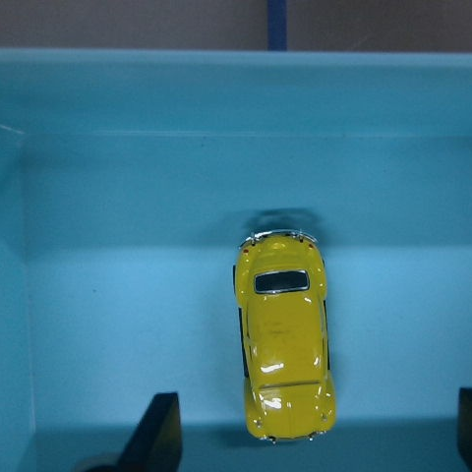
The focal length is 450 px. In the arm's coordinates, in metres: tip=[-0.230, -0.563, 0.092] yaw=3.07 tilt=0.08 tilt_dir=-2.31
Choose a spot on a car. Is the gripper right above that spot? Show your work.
Car: at (281, 363)
Going straight down, the gripper lands at: (303, 359)
Gap right in the picture ~ -0.010 m
Gap up in the picture ~ -0.002 m
Picture right, in the arm's axes = (cos(yaw), sin(yaw)) = (cos(3.07), sin(3.07)) = (-0.997, 0.072)
Picture up, in the arm's axes = (-sin(yaw), cos(yaw)) = (-0.072, -0.997)
Move = gap right * picture right + gap up * picture up = -0.010 * (-0.997, 0.072) + (-0.002) * (-0.072, -0.997) = (0.010, 0.001) m
Target = tip + move = (-0.230, -0.563) + (0.010, 0.001) = (-0.220, -0.562) m
Length of the move = sqrt(0.010**2 + 0.001**2) = 0.010 m
Lined up (within 0.02 m)? 0.010 < 0.02, so yes
